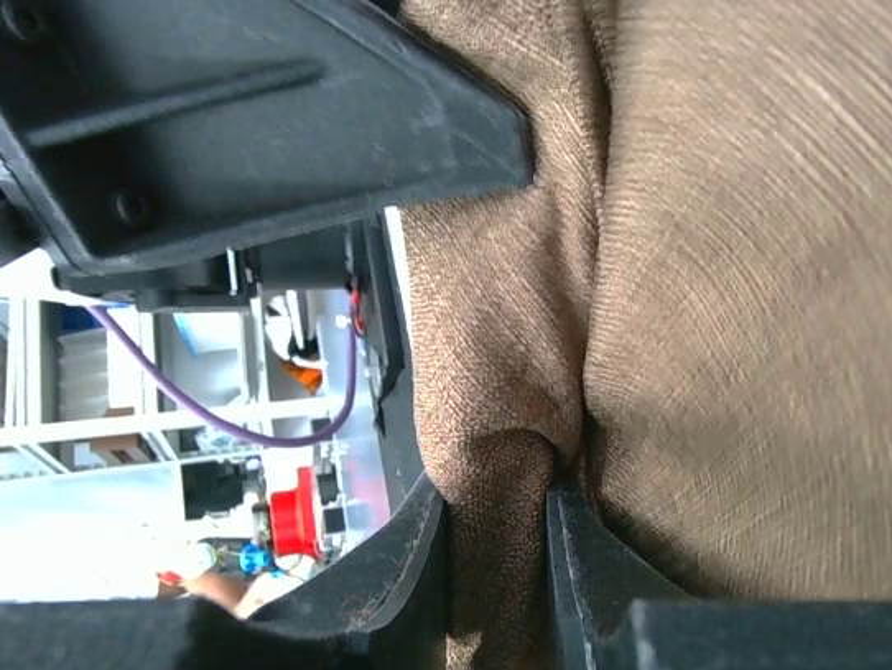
Is the cloth at 790,297 left or right of the gripper, and by how much? (Unit: m)

My estimate is 0.038m to the right.

